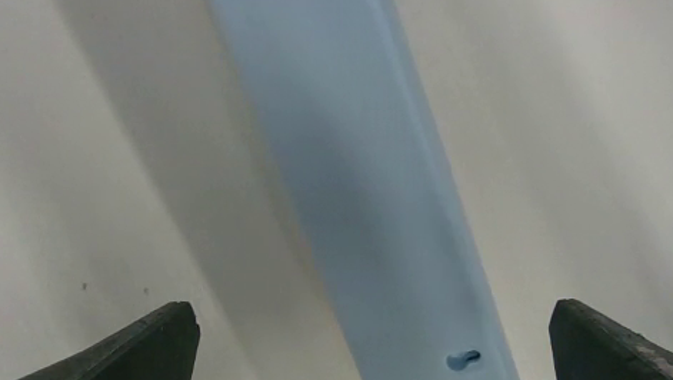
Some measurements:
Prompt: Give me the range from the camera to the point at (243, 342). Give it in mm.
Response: 237

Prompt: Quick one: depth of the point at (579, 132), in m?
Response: 0.322

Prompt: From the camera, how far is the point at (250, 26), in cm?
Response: 15.4

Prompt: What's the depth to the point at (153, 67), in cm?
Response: 24.5

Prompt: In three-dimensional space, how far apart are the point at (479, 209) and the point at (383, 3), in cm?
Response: 15.9

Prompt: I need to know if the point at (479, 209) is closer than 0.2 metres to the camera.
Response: no

